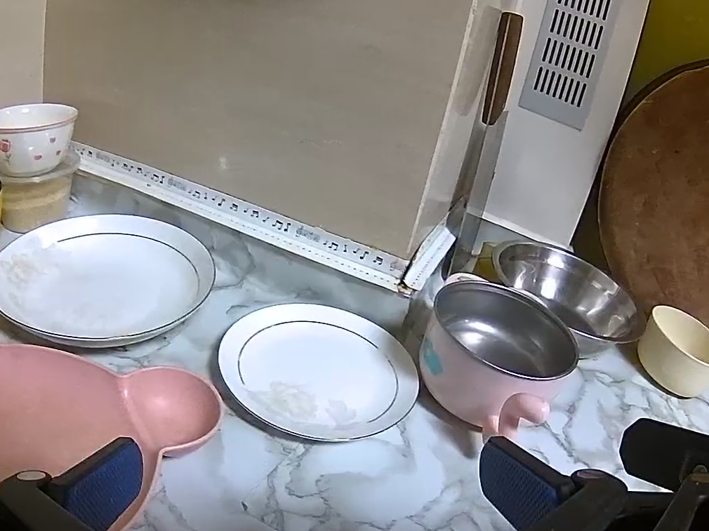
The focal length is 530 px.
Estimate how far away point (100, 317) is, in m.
0.425
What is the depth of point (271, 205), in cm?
47.9
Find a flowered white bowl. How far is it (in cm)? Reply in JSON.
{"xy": [29, 139], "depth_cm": 44.4}
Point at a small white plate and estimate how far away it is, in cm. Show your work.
Position in the image: (318, 367)
Opposite edges: (216, 345), (415, 402)
Apparent span = √((415 - 216)² + (402 - 345)²) = 207 px
Real span ≈ 15.9 cm
Distance = focal length · real span / apparent span = 530 · 15.9 / 207 = 40.7 cm
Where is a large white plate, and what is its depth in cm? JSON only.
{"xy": [100, 279], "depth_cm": 47.0}
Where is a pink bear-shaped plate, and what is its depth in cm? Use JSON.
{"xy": [36, 402], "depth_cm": 32.8}
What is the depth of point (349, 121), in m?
0.405
